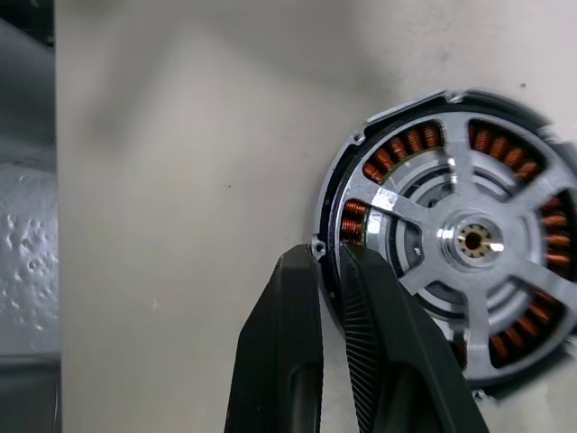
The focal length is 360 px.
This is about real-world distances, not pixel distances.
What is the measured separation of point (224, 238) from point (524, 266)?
0.098 meters

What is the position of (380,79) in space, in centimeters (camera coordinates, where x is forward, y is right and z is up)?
(14.2, 3.9, 5.5)

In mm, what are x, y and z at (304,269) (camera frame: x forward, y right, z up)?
(79, 4, -12)

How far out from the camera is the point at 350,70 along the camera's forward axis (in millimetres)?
140

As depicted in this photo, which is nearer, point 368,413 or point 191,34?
point 368,413

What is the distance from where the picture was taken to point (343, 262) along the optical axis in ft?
0.299

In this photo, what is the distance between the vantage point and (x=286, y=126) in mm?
137

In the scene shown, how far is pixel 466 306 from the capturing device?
0.107 m

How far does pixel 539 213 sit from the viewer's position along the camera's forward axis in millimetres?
112

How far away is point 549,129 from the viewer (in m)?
0.113

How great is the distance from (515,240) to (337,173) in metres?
0.058

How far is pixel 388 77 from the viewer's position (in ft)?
0.468

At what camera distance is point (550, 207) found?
0.375ft

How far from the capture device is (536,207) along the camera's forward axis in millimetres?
109

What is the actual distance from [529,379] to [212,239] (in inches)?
4.45

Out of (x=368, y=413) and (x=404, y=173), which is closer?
(x=368, y=413)

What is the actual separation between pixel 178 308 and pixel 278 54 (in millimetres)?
103

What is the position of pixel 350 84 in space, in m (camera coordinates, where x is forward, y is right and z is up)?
(0.141, 0.026, 0.052)

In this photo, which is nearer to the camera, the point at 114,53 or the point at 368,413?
the point at 368,413

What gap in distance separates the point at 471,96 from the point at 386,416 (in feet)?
0.328

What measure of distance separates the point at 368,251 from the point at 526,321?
61 mm
